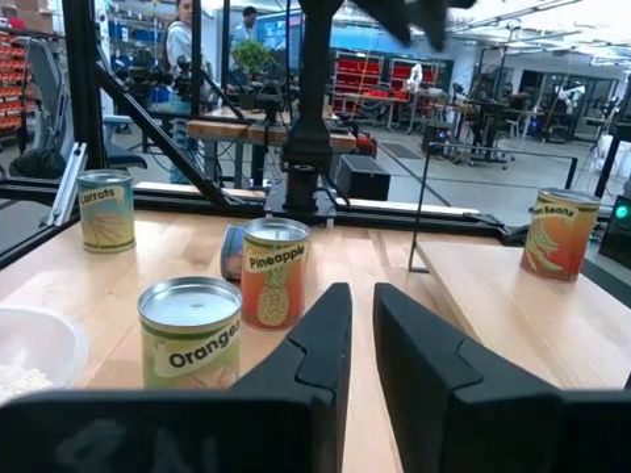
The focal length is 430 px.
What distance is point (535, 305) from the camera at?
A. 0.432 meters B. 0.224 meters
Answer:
A
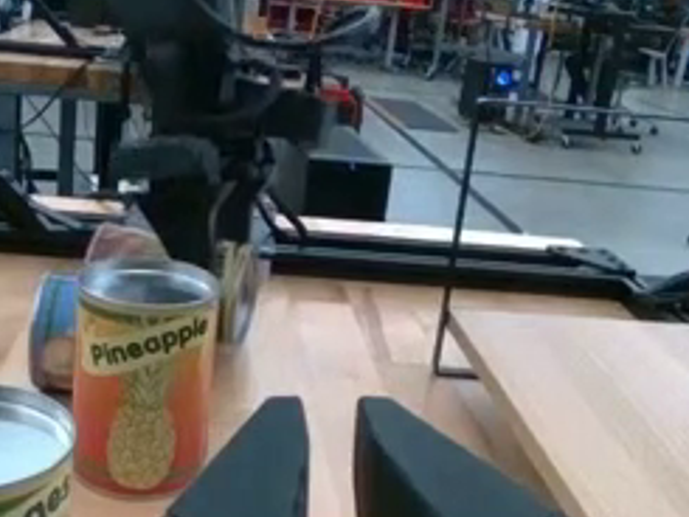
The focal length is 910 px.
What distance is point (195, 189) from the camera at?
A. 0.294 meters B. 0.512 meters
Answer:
B
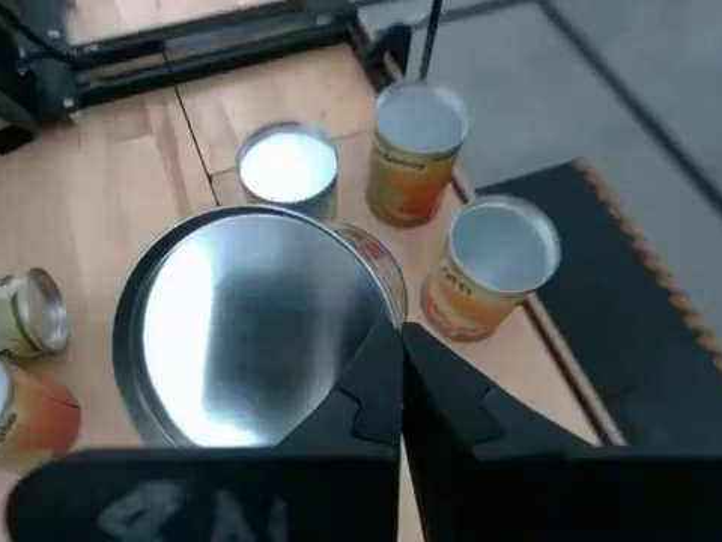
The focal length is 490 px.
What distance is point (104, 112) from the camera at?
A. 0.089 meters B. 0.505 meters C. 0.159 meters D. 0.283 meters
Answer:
B
